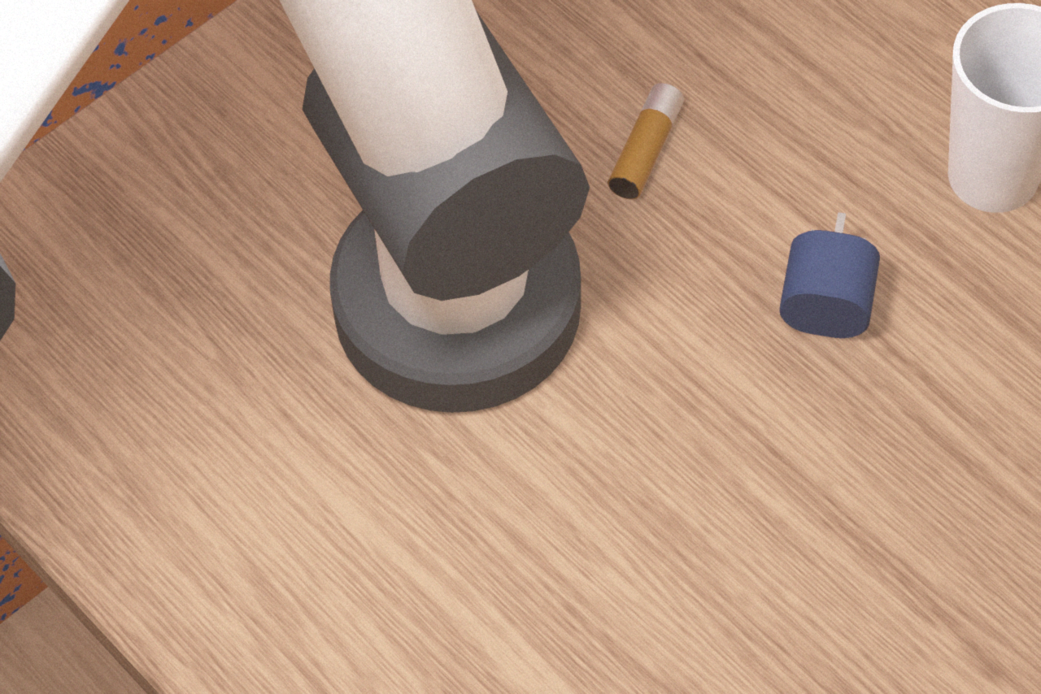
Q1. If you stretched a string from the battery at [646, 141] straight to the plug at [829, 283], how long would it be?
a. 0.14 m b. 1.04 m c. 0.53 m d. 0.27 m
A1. a.

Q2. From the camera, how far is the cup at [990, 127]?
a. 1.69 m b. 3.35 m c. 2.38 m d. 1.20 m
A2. d.

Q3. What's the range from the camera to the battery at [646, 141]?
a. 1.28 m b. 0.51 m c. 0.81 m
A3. a.

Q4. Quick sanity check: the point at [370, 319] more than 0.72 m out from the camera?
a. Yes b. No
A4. a.

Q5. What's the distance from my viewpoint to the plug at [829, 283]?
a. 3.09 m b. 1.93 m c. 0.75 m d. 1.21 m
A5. d.

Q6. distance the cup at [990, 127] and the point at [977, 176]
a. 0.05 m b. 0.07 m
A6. a.

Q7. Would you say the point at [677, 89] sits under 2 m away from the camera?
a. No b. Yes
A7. b.

